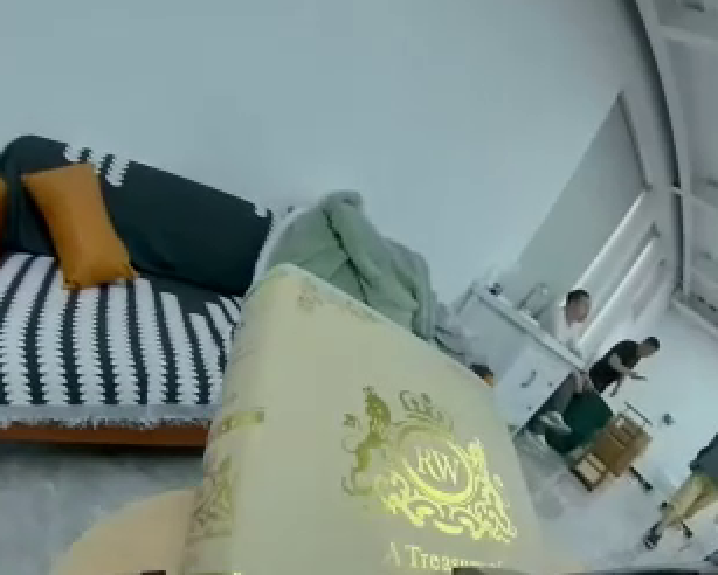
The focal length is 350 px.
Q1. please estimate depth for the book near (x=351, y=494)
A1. ~8.6cm

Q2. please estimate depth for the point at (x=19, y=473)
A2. ~52.5cm

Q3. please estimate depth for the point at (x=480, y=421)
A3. ~14.4cm

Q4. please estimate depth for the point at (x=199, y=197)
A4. ~109.6cm

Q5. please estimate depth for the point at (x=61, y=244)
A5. ~70.5cm

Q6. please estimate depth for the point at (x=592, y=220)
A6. ~271.5cm

